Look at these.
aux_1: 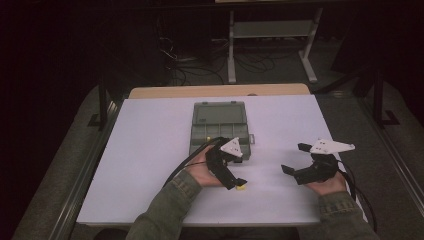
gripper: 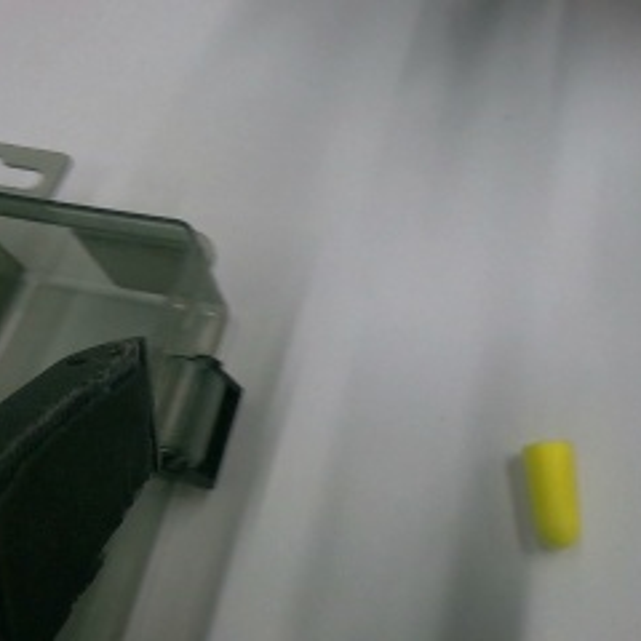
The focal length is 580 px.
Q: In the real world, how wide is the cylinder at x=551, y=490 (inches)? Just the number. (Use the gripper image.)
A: 0.4
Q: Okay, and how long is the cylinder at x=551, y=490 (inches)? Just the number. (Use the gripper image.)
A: 1.0
